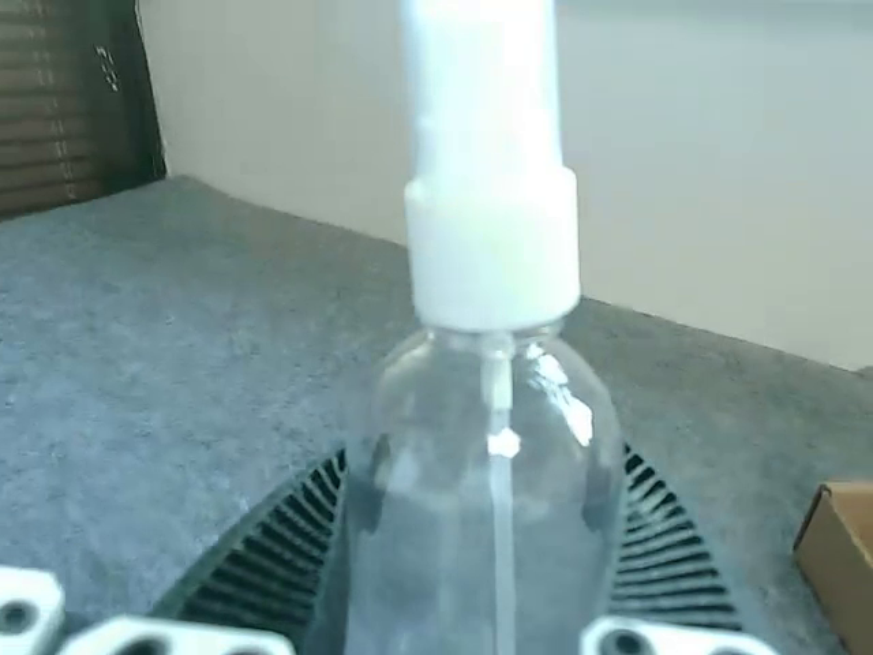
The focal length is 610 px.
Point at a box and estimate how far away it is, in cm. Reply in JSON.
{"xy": [840, 545], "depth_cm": 23.8}
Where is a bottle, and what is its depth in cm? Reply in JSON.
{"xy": [486, 463], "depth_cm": 10.6}
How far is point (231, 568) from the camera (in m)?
0.10
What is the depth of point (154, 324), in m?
0.43
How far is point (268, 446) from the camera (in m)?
0.32
